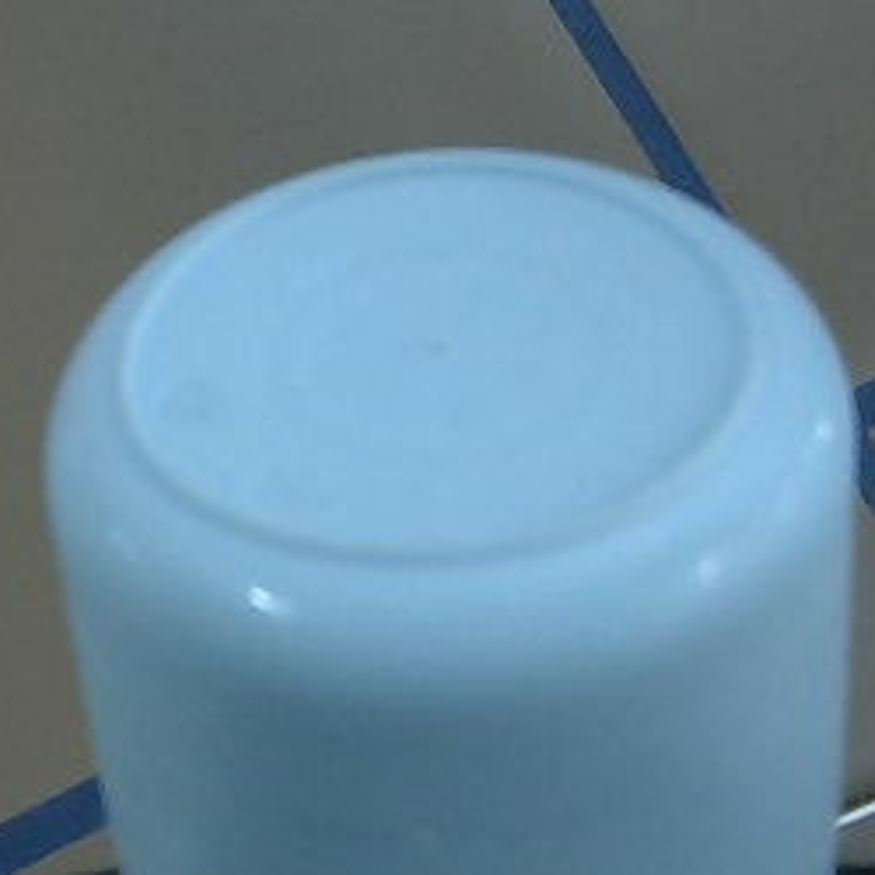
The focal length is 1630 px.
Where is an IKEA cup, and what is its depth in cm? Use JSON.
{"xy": [456, 572], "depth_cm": 9.6}
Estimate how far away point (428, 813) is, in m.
0.101
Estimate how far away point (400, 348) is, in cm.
10.7
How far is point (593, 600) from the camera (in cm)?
9.6
